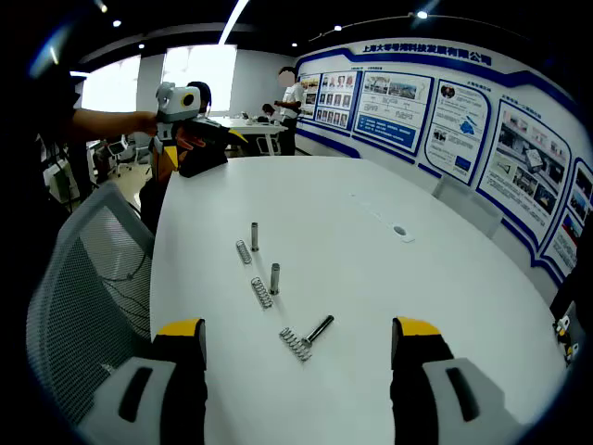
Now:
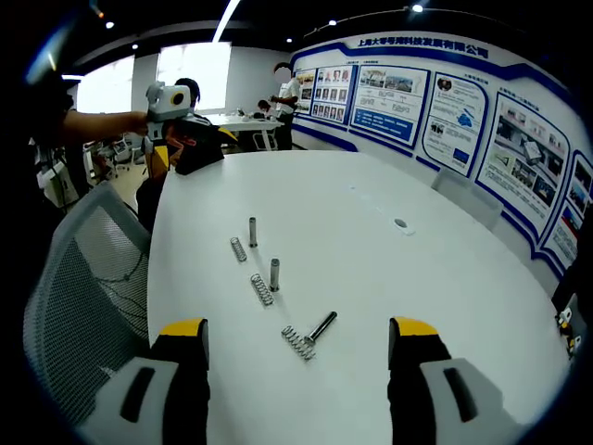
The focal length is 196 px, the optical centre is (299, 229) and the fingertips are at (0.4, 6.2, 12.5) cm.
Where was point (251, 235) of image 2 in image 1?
[253, 239]
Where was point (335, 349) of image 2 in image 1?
[332, 351]
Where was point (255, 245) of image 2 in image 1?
[256, 249]
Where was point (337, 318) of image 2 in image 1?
[334, 321]
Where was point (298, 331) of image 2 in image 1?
[296, 333]
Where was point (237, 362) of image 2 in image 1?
[235, 362]
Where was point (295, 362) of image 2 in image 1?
[292, 362]
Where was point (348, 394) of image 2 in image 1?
[343, 395]
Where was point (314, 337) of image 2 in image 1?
[311, 340]
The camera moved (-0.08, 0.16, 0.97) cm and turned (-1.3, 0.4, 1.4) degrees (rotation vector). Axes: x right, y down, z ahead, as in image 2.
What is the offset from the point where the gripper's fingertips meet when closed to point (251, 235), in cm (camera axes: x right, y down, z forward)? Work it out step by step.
Match in image 1: (253, 239)
Lens distortion: small
With the camera's turn undone = (253, 239) rotated by (1.3, -0.4, -1.4) degrees = (252, 236)
Disparity in x = 252 - 251 = 1 px, too small to triangulate
Depth by eye ~ 33.6 cm
Right of the camera ~ -8.5 cm
Down from the camera ~ 1.0 cm
From the fingertips = (right, down, depth) - fingertips = (-8.5, 1.0, 33.6) - (0.4, 6.2, 12.5) = (-8.9, -5.2, 21.1) cm
Would closing now pinch that exact spot? no
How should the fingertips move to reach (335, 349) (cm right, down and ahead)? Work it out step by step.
Match in image 1: (332, 351)
Lens distortion: too large to triangulate
Depth by eye ~ 21.1 cm
Right of the camera ~ 4.6 cm
Down from the camera ~ 15.3 cm
From the fingertips = (right, down, depth) - fingertips = (4.6, 15.3, 21.1) - (0.4, 6.2, 12.5) = (4.2, 9.1, 8.6) cm
Would closing now pinch that exact spot? no
